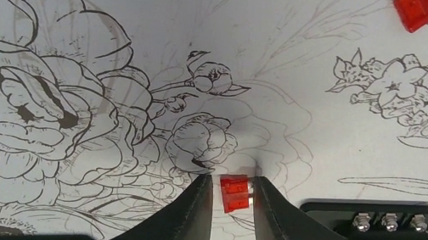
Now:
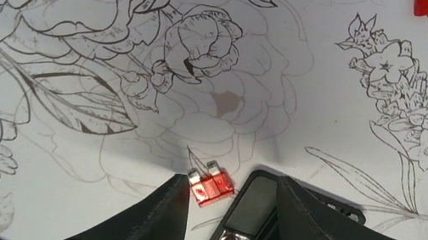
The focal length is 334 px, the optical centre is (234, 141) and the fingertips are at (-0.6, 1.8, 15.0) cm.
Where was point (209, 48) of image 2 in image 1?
[207, 144]
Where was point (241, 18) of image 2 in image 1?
[222, 111]
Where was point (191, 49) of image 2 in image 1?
[193, 151]
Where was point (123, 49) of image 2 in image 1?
[140, 172]
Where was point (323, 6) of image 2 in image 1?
[297, 67]
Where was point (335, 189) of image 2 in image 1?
[391, 197]
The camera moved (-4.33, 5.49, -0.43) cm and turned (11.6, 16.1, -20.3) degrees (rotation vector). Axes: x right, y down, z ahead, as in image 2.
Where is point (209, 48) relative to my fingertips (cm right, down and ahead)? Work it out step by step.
Same point in image 1: (207, 144)
Lens distortion: small
With the camera's turn undone = (207, 144) rotated by (-11.6, -16.1, 20.3) degrees = (96, 186)
Shift in y = 186 - 48 = 138 px
Pixels from centre = 186 - 141 = 45 px
Depth = (focal length × move down - pixels from centre × move ahead) / shift = (334 × 5.49 - 45 × (-0.43)) / 138 = (1833.66 - (-19.35)) / 138 = 1853.01 / 138 = 13.4 cm
Right of the camera = (x - centre x) × depth / focal length = (209 - 234) × 13.4 / 334 = -1.0 cm
Down from the camera = (y - centre y) × depth / focal length = (48 - 141) × 13.4 / 334 = -3.7 cm
Offset = (right, down, depth) - fingertips = (-1.0, -3.7, 13.4) - (-0.6, 1.8, 15.0) = (-0.4, -5.5, -1.6) cm
Between the fingers? no
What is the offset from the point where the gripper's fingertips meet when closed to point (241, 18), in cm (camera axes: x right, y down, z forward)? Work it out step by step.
Same point in image 1: (222, 111)
Lens distortion: small
With the camera's turn undone = (222, 111) rotated by (-11.6, -16.1, 20.3) degrees = (126, 158)
Shift in y = 158 - 18 = 140 px
Pixels from centre = 158 - 141 = 17 px
Depth = (focal length × move down - pixels from centre × move ahead) / shift = (334 × 5.49 - 17 × (-0.43)) / 140 = (1833.66 - (-7.31)) / 140 = 1840.97 / 140 = 13.1 cm
Right of the camera = (x - centre x) × depth / focal length = (241 - 234) × 13.1 / 334 = 0.3 cm
Down from the camera = (y - centre y) × depth / focal length = (18 - 141) × 13.1 / 334 = -4.8 cm
Offset = (right, down, depth) - fingertips = (0.3, -4.8, 13.1) - (-0.6, 1.8, 15.0) = (0.9, -6.6, -1.9) cm
Between the fingers? no
